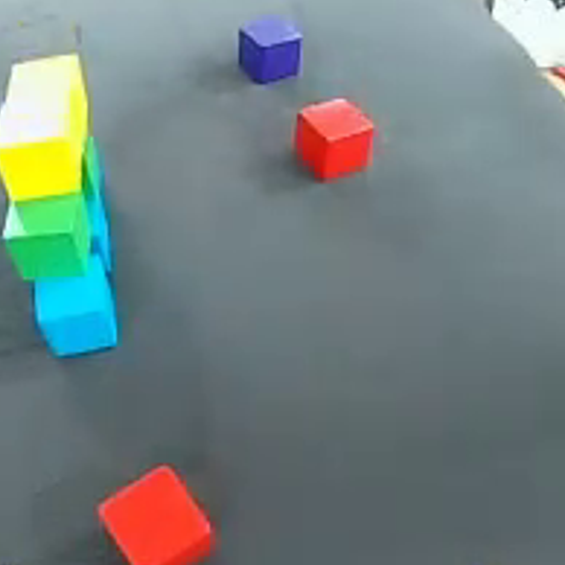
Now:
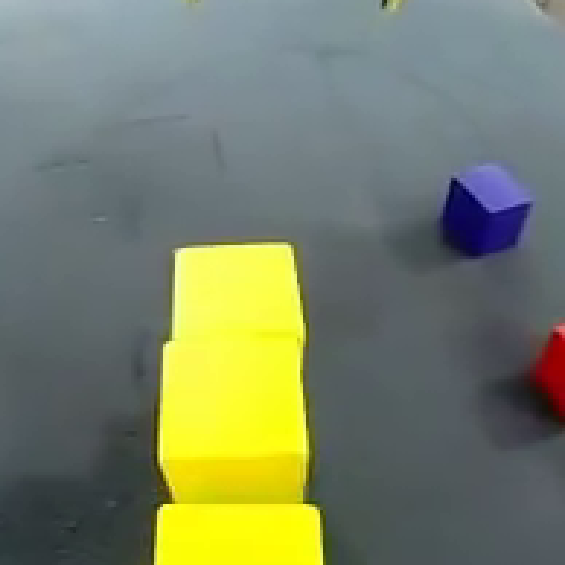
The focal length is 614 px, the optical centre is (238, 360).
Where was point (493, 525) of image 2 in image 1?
[253, 240]
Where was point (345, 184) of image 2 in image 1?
[170, 47]
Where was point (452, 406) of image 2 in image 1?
[229, 171]
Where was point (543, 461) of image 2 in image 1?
[297, 201]
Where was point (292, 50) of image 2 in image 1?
out of view
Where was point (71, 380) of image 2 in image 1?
out of view
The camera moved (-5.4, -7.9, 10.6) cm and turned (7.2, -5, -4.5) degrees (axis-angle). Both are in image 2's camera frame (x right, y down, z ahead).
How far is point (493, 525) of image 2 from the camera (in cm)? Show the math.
Match in image 1: (253, 240)
Lens distortion: too large to triangulate
Depth by eye ≈ 20.0 cm
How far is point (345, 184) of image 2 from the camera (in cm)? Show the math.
Match in image 1: (170, 47)
Lens distortion: too large to triangulate
Depth by eye ≈ 31.1 cm
